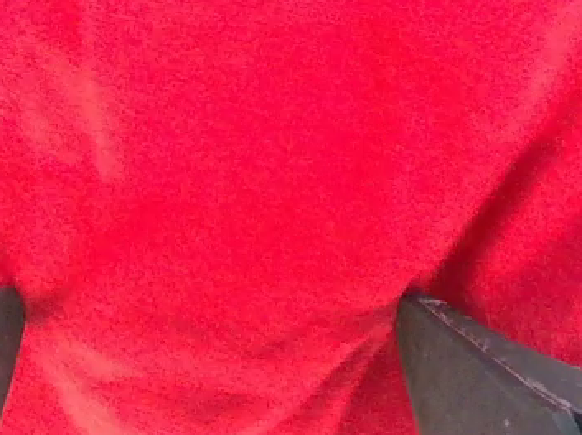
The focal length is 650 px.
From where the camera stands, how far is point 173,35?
0.117 m

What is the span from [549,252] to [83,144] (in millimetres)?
94

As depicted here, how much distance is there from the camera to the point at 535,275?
131 millimetres

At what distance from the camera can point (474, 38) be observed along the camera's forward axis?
119 mm

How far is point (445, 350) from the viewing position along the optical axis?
4.74 inches

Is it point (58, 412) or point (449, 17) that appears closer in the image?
point (449, 17)

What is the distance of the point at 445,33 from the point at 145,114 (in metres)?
0.057

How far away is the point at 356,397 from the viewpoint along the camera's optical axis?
0.487ft

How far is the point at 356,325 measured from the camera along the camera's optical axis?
136mm

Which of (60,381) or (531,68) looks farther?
(60,381)

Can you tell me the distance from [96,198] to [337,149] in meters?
0.048

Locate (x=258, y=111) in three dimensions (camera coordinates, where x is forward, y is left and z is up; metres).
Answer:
(0.122, 0.006, 0.020)

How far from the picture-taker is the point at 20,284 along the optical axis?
0.434 ft

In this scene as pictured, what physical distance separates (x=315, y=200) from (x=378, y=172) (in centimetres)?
1.3

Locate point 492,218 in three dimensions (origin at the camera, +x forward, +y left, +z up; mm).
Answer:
(130, -39, 0)

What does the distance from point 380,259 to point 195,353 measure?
4.3cm

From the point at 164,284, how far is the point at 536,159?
0.076 metres

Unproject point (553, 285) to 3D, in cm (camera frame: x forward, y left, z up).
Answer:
(13.1, -5.1, -1.4)

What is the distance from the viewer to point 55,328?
5.34 inches

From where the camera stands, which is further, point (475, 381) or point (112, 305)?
point (112, 305)

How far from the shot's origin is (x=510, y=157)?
0.124 metres
